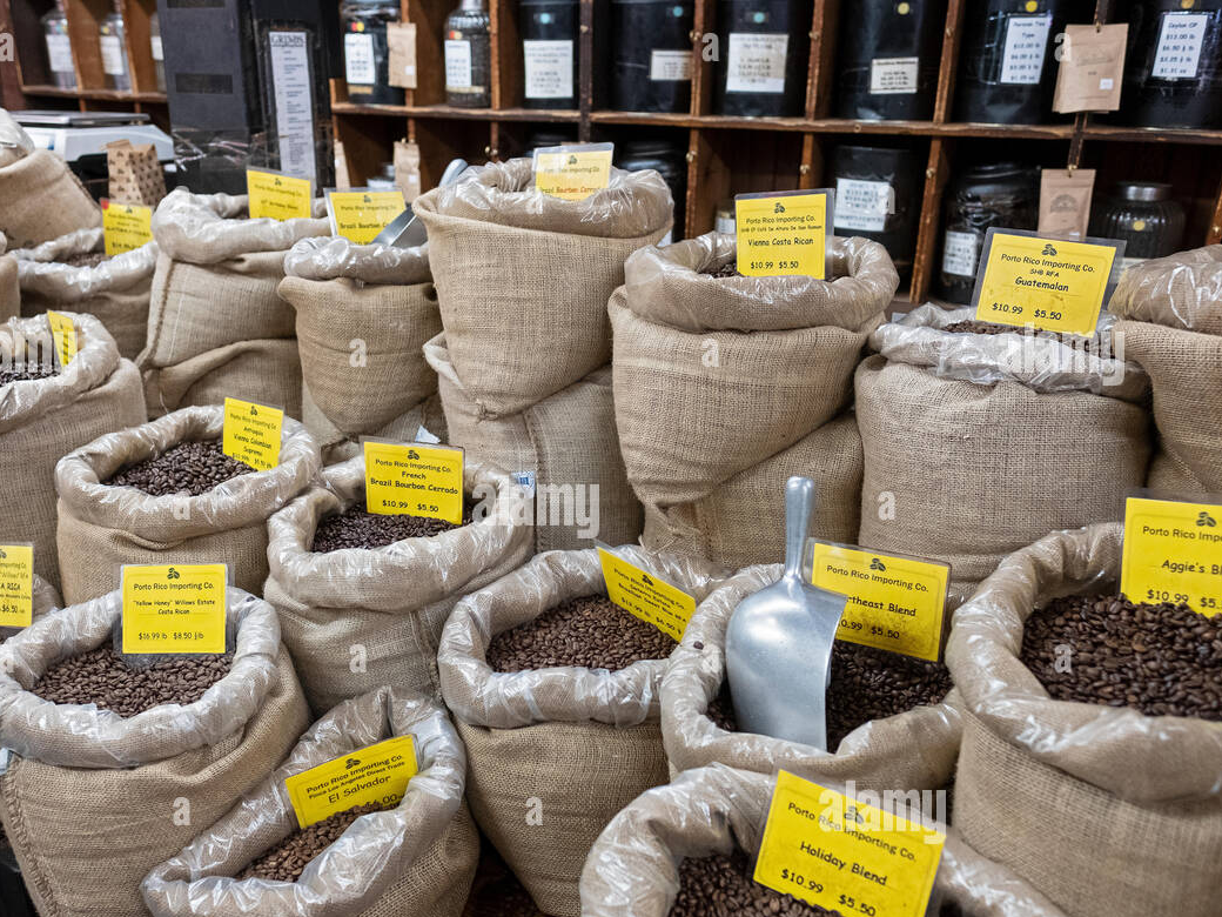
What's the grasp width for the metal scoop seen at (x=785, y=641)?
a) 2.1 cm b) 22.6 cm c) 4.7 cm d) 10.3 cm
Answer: d)
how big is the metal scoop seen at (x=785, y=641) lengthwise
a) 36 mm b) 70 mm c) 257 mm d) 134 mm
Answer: c)
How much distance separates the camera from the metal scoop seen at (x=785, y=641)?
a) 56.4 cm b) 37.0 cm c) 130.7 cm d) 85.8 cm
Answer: c)
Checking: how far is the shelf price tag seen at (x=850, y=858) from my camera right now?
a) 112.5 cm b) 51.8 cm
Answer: a)
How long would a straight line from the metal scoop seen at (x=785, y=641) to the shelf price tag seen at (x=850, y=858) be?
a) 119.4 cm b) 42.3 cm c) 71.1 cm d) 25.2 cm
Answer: d)
